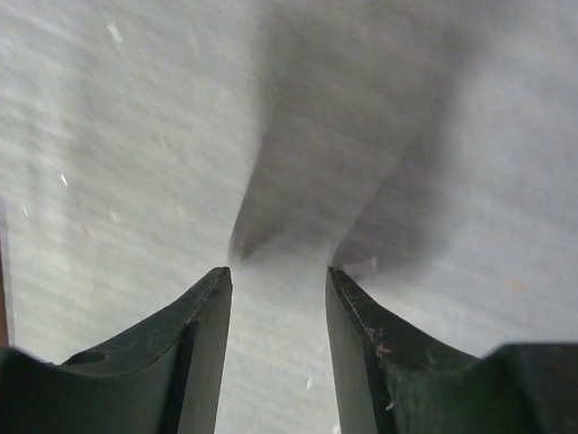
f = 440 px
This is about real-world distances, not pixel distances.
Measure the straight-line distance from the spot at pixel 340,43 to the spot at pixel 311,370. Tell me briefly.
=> Close to 12.8 cm.
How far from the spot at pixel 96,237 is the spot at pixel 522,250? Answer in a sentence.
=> That's roughly 14.6 cm.
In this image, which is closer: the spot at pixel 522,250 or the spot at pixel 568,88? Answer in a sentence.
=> It looks like the spot at pixel 568,88 is nearer.
